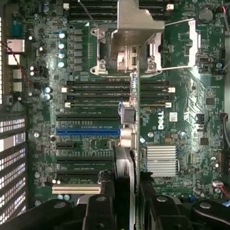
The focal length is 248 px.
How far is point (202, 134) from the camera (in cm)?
35.8
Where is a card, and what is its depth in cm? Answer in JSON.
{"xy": [126, 176], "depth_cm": 14.3}
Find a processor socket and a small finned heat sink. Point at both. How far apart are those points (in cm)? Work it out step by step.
Processor socket: pixel (153, 51), depth ~ 34.8 cm
Small finned heat sink: pixel (161, 159), depth ~ 35.5 cm
Offset in the image plane ~ 15.5 cm
Depth offset = 35.5 - 34.8 = 0.7 cm
Straight-line distance = sqrt(offset in the image plane**2 + depth offset**2) = sqrt(15.5**2 + 0.7**2) = 15.5 cm
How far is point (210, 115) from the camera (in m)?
0.357
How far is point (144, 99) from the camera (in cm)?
35.4
